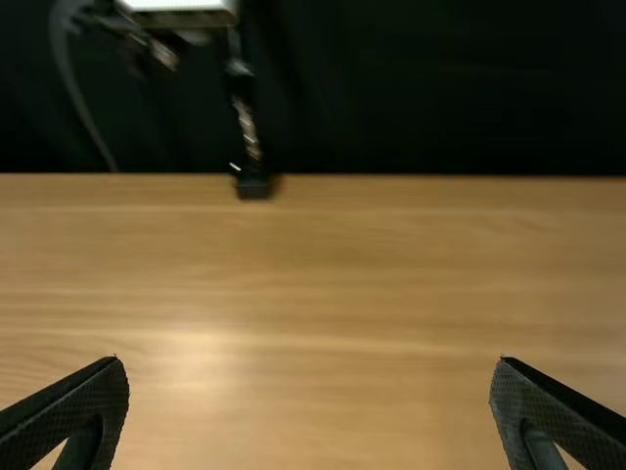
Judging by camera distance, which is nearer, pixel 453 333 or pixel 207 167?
pixel 453 333

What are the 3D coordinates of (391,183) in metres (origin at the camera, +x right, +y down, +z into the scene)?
(0.113, -0.071, 0.506)

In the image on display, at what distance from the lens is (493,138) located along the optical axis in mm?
567

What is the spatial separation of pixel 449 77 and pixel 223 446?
511mm

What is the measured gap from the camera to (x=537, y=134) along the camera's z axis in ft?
1.798

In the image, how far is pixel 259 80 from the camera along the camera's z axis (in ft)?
1.831

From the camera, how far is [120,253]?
476 millimetres

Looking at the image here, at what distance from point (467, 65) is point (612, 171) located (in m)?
0.297

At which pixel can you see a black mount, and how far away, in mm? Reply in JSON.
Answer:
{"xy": [254, 186], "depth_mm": 489}

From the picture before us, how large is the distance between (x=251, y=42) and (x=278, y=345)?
1.307ft

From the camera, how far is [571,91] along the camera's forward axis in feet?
1.614

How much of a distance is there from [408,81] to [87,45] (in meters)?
0.459

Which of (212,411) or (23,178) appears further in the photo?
(23,178)

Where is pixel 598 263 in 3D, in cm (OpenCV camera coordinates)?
(31.9, 3.0, 41.2)

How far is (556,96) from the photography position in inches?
19.69

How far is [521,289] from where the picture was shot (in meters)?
0.401

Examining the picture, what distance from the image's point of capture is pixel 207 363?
0.384 m

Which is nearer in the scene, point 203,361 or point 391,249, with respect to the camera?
point 203,361
